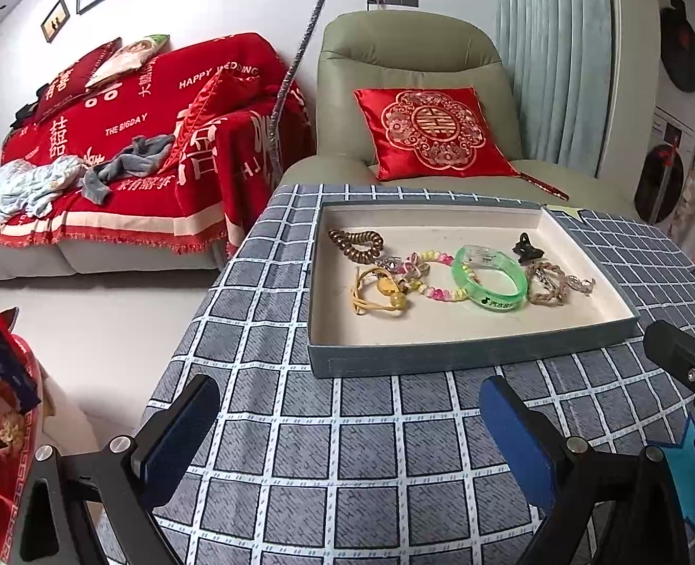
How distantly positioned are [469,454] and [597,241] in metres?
0.39

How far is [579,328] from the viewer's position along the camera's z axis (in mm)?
189

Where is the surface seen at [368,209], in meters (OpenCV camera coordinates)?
(0.025, -0.084, 0.360)

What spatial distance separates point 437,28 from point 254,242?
1.15 m

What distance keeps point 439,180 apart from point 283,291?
2.029ft

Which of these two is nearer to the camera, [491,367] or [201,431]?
[201,431]

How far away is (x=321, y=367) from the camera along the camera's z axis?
0.20 m

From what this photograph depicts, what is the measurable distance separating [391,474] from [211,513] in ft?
0.36

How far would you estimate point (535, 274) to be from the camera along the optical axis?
28.9cm

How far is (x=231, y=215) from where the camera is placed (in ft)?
2.62

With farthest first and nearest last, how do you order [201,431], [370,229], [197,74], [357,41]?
[197,74] → [357,41] → [370,229] → [201,431]

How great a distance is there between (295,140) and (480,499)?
1348mm

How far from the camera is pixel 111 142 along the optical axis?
1194 mm

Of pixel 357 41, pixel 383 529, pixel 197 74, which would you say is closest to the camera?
pixel 383 529

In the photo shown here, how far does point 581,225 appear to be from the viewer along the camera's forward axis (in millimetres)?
391

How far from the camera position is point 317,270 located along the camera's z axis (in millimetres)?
268

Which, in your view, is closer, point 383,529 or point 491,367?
point 383,529

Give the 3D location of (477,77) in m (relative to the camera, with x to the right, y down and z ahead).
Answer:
(0.490, -0.773, 0.934)

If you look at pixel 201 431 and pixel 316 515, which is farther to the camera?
pixel 316 515

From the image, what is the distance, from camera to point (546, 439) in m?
0.07

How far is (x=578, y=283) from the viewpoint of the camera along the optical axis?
27.3 cm

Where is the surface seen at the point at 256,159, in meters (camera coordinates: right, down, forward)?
(-0.243, -0.329, 0.776)

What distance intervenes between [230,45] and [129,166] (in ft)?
2.43
